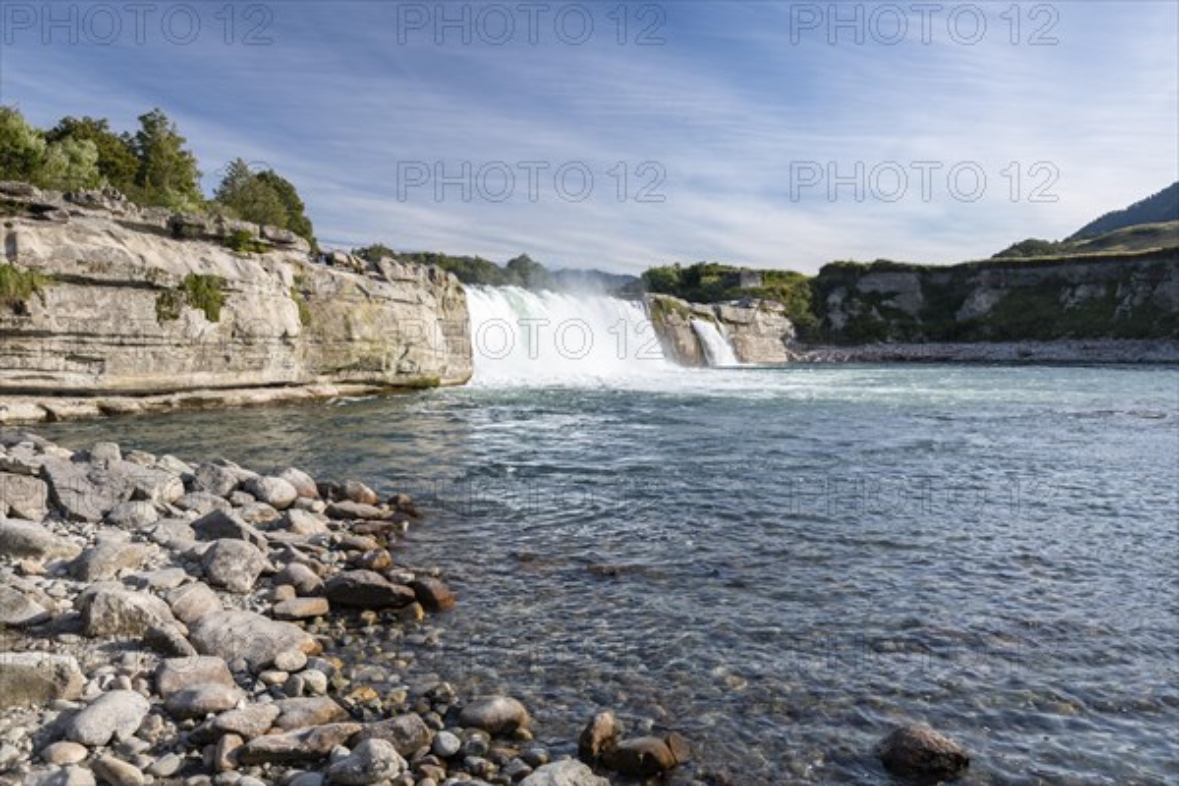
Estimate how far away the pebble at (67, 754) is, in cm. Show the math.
Endpoints: (41, 756), (88, 750)
Actual size ≈ 33.6 cm
Size in pixels = √((88 − 41)² + (756 − 750)²) = 47 px
Focal length ≈ 750 px
Depth = focal length × actual size ÷ size in pixels = 750 × 33.6 ÷ 47 = 536.2 cm
